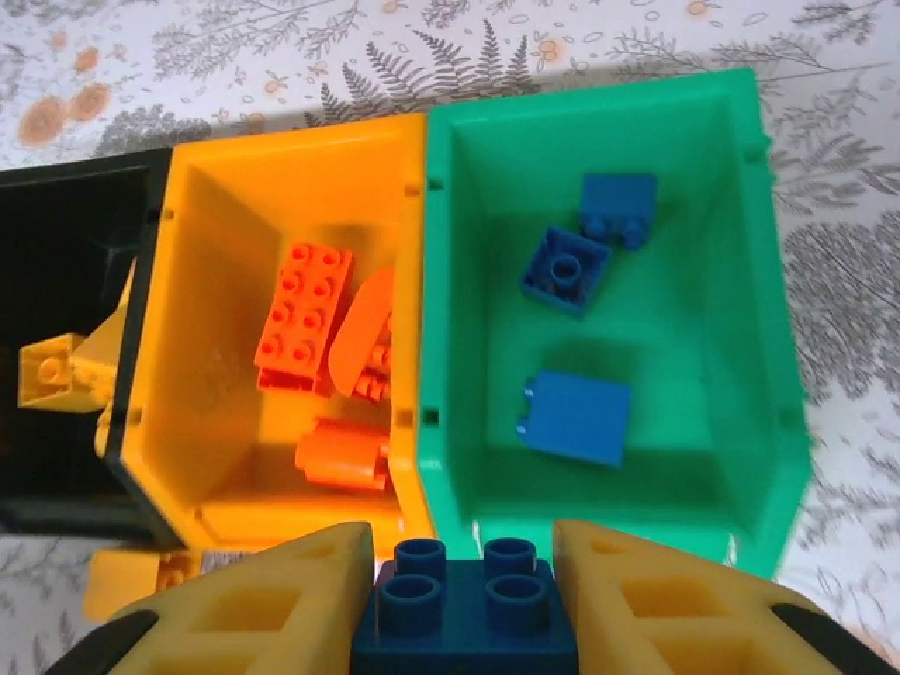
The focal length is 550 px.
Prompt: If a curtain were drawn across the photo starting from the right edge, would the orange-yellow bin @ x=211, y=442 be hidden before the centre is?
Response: no

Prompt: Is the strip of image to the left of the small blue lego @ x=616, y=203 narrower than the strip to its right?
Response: no

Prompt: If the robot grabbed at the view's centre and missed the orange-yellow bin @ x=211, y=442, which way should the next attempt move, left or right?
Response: left

